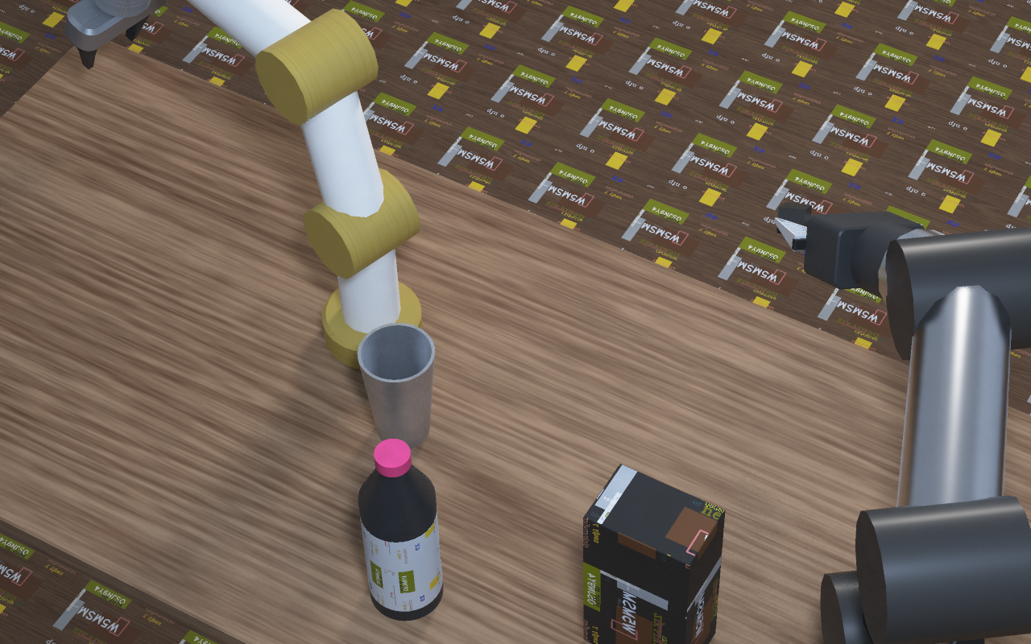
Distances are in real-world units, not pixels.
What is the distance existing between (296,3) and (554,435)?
1.971 meters

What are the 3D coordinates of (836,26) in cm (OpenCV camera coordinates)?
(54.3, -50.1, 386.3)

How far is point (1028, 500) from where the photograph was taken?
2.060 metres

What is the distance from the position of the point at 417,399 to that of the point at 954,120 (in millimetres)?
1881

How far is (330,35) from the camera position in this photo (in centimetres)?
195.4

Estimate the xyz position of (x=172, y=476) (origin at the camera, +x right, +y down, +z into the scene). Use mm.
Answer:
(-315, 142, 2100)

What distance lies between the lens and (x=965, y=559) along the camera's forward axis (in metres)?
1.582

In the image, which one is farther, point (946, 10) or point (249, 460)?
point (946, 10)

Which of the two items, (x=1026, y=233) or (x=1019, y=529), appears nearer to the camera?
(x=1019, y=529)

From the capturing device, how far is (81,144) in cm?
238.4

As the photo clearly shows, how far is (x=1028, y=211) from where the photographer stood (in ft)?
11.730

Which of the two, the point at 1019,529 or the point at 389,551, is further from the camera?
the point at 389,551

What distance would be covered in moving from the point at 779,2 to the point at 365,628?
216.4cm

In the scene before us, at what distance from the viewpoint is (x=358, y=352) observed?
204.5cm

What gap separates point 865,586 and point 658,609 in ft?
0.877

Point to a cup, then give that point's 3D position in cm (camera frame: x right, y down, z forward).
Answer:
(399, 380), at (-10.3, 5.2, 202.3)

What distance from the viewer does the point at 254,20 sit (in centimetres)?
200.0

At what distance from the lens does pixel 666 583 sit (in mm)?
1839
